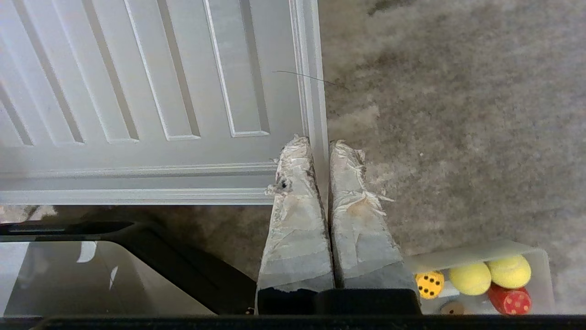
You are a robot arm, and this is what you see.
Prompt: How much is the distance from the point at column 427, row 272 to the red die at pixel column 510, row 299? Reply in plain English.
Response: Straight line: 15.6 centimetres.

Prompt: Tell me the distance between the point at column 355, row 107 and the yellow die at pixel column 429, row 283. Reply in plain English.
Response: Somewhere around 34.2 centimetres.

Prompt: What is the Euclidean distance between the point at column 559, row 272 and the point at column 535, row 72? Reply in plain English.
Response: roughly 38.1 centimetres

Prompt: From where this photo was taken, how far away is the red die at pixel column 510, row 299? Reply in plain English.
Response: Its depth is about 51.7 centimetres.

